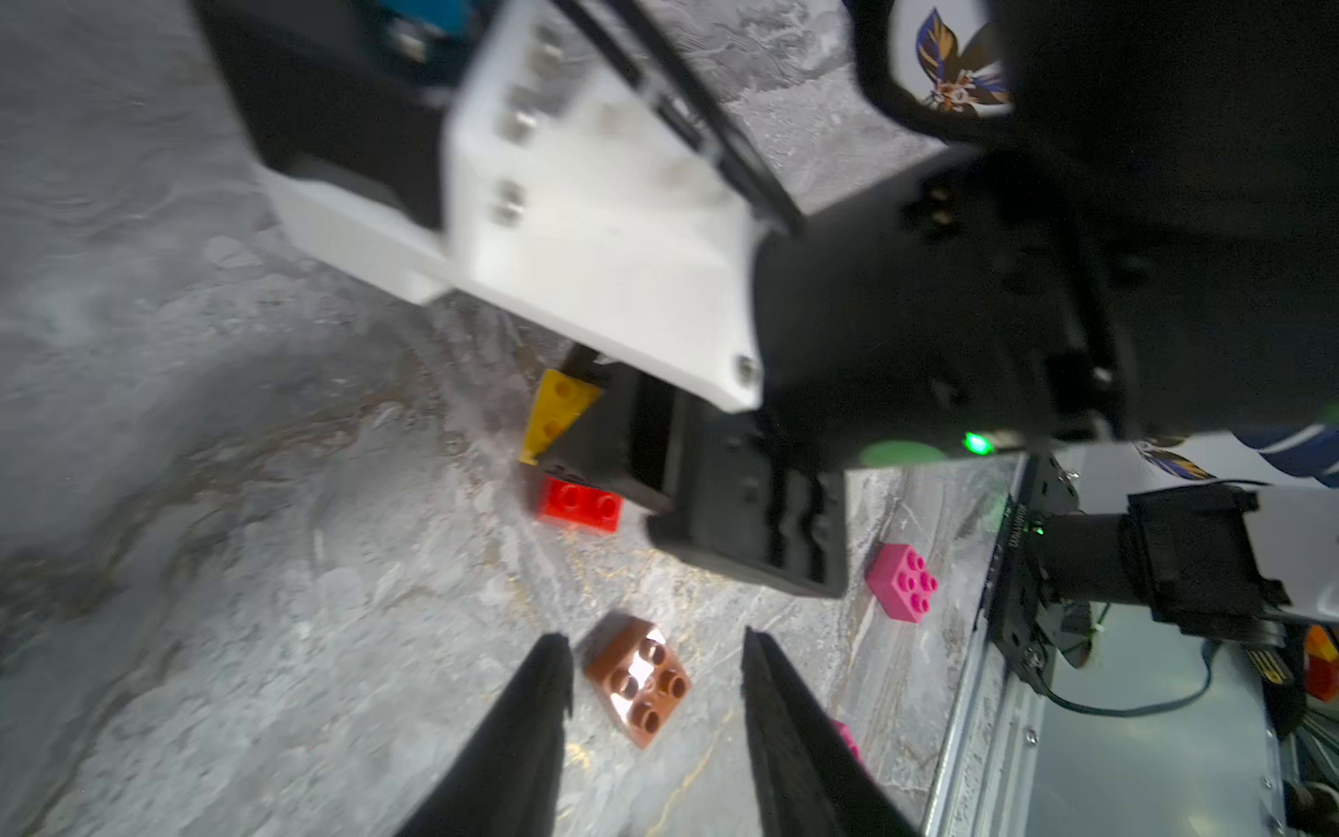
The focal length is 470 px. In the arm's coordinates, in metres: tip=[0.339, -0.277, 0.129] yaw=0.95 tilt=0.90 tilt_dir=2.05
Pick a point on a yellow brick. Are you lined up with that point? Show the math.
Yellow brick: pixel (551, 420)
Spot straight below the gripper: (518, 608)
Offset right in the image: about -0.004 m
Offset up in the image: about 0.065 m
Image right, in the arm's axes = (cos(yaw), sin(yaw)) = (cos(0.95), sin(0.95)) = (0.582, 0.813)
Image up, in the arm's axes = (-sin(yaw), cos(yaw)) = (-0.813, 0.582)
Move = offset right * image right + offset up * image up = -0.004 * (0.582, 0.813) + 0.065 * (-0.813, 0.582) = (-0.055, 0.035) m
New position = tip + move = (0.339, -0.277) + (-0.055, 0.035) = (0.284, -0.242) m
Distance to move = sqrt((-0.055)^2 + 0.035^2) = 0.065 m
Lined up (within 0.02 m)? 0.065 >= 0.02, so no
